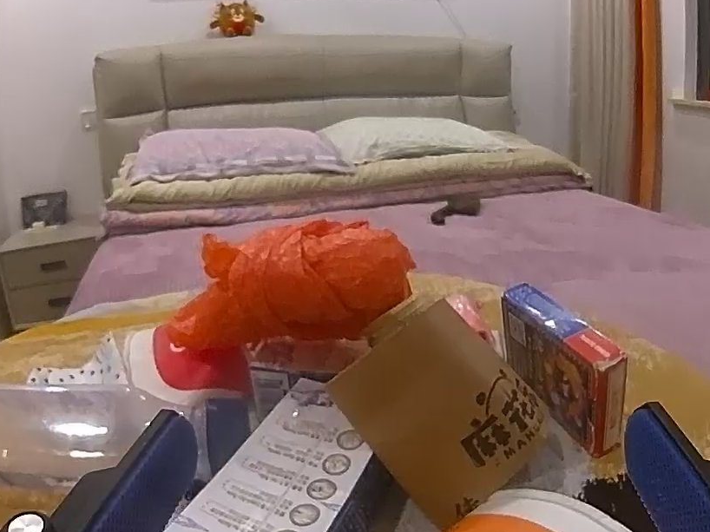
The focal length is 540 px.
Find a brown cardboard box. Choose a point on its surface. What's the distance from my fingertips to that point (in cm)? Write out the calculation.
Where the fingertips would meet: pixel (411, 404), depth ≈ 13.1 cm
Brown cardboard box: pixel (447, 417), depth ≈ 20.7 cm
Forward = object depth − fingertip depth = 20.7 − 13.1 = 7.6 cm
Right of the fingertips ≈ 1.4 cm
Down from the fingertips ≈ 2.6 cm
Distance = √(forward² + right² + down²) = √(7.6² + 1.4² + 2.6²) = 8.2 cm
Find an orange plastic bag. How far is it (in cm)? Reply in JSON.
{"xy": [317, 279], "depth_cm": 23.2}
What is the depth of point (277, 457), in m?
0.206
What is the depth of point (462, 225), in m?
1.488
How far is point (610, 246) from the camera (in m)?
1.285
